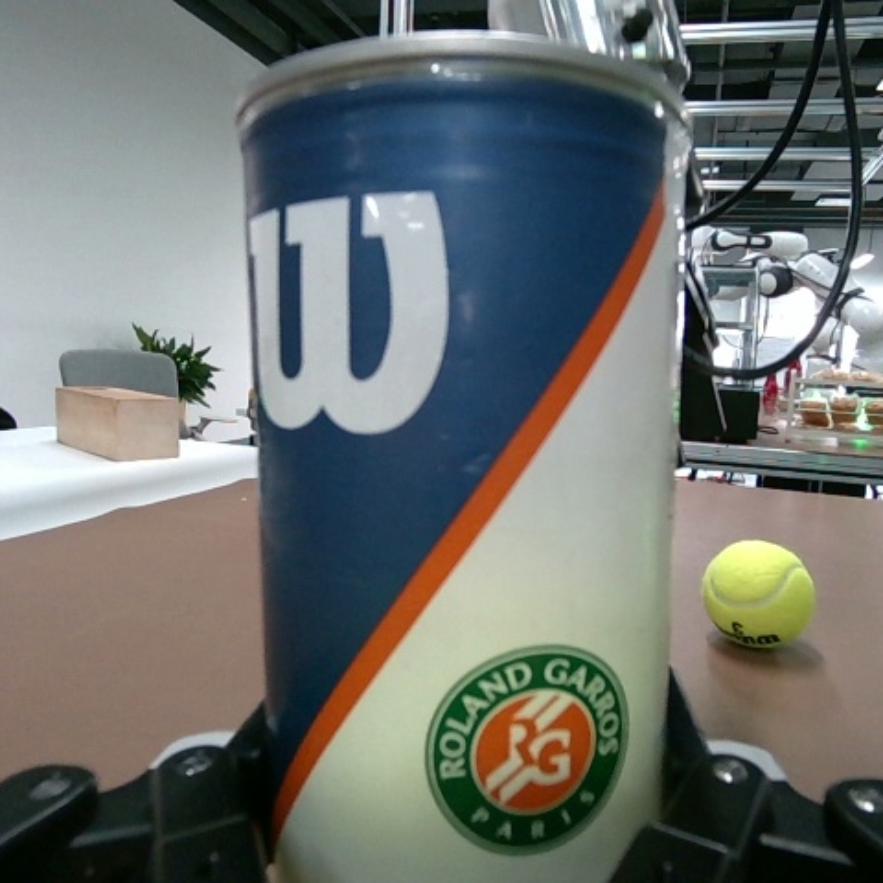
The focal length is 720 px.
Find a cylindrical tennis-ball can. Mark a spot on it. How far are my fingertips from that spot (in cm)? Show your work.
Where the fingertips would meet: at (483, 719), depth ~ 16.4 cm
Cylindrical tennis-ball can: at (462, 197), depth ~ 8.5 cm
Forward = object depth - fingertip depth = 8.5 - 16.4 = -7.9 cm
Right of the fingertips ~ 0.3 cm
Down from the fingertips ~ -9.2 cm
Total distance = sqrt(forward**2 + right**2 + down**2) = sqrt((-7.9)**2 + 0.3**2 + (-9.2)**2) = 12.1 cm
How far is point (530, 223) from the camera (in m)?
0.087
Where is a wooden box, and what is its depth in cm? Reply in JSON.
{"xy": [107, 422], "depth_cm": 105.6}
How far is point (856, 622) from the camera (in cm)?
50.7
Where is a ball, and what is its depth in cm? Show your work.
Pixel: (756, 587)
Opposite edges: (703, 595), (814, 595)
Size in the image = 814 - 703 = 111 px
Actual size ~ 6.6 cm
Distance = focal length * actual size / size in the image = 720 * 6.6 / 111 = 42.8 cm
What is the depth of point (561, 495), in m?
0.093
